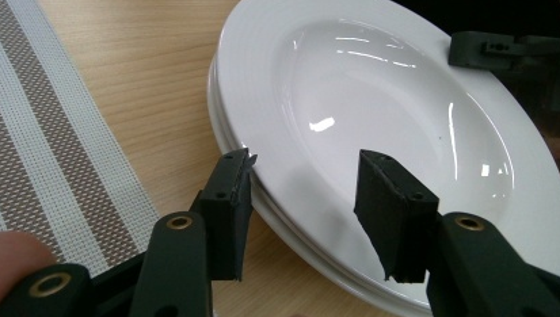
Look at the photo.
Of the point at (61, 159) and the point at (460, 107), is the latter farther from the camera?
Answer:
Yes
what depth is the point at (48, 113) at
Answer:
138mm
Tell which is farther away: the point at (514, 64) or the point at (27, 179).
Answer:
The point at (514, 64)
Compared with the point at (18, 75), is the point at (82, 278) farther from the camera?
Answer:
No
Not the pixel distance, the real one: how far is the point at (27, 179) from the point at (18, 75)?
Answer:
61mm
